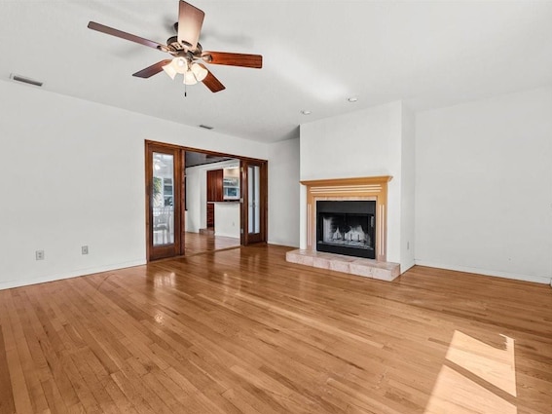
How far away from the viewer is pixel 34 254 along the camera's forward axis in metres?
3.62

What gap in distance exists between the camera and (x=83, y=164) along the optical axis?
402 centimetres

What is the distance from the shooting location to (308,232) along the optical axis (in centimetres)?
485

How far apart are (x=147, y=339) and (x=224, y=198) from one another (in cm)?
682

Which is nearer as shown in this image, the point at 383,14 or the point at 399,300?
the point at 383,14

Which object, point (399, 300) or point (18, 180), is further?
point (18, 180)

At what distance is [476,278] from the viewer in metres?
3.52

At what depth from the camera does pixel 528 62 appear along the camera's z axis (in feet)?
8.79

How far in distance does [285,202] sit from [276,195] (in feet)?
1.11

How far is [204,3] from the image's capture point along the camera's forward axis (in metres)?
1.96

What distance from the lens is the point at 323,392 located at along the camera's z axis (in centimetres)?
148

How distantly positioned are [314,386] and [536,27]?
3337mm

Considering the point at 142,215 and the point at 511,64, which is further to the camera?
the point at 142,215

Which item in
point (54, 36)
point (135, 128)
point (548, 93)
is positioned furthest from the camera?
point (135, 128)

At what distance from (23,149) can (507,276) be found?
22.2 ft

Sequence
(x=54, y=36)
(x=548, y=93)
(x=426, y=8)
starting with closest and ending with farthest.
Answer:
(x=426, y=8) → (x=54, y=36) → (x=548, y=93)

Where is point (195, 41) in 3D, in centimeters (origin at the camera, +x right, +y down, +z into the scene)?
(-63, -130, 208)

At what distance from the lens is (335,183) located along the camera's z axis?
171 inches

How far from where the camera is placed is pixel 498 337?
6.58 feet

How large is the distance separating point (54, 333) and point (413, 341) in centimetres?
292

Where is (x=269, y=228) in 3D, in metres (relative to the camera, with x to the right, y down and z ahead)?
(-0.16, 0.56, 6.81)

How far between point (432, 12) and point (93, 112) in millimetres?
4510

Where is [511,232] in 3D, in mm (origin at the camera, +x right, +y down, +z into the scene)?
(3313, 356, 3482)
